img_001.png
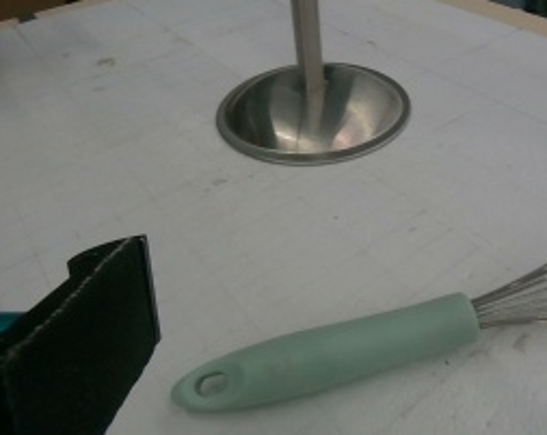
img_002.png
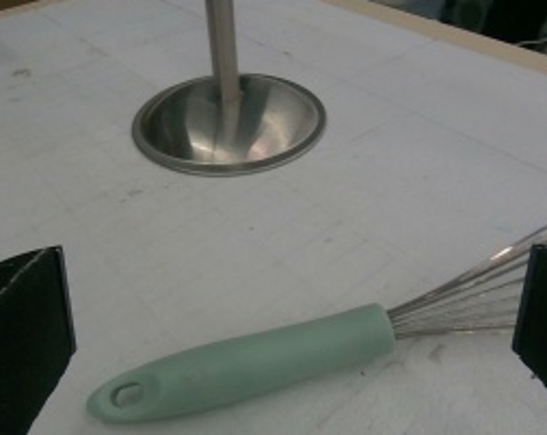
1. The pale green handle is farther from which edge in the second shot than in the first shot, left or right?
Right.
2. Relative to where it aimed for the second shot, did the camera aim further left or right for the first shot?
Left.
